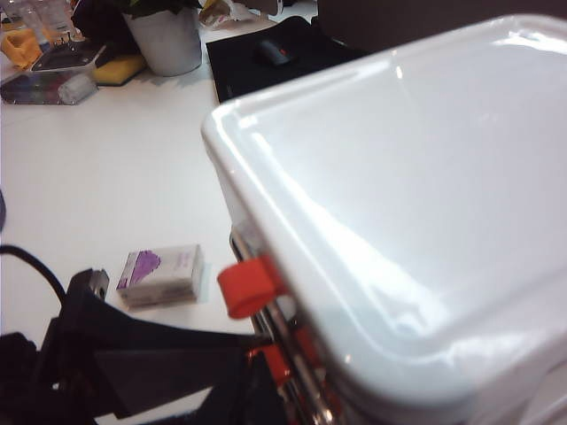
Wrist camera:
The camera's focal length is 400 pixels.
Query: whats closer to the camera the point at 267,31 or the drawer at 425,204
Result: drawer at 425,204
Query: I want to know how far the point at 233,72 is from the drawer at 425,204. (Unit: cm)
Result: 77.1
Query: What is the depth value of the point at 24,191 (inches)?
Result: 24.1
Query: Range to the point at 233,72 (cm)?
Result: 81.5
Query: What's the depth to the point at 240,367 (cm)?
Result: 9.1
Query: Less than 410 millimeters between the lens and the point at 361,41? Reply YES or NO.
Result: NO
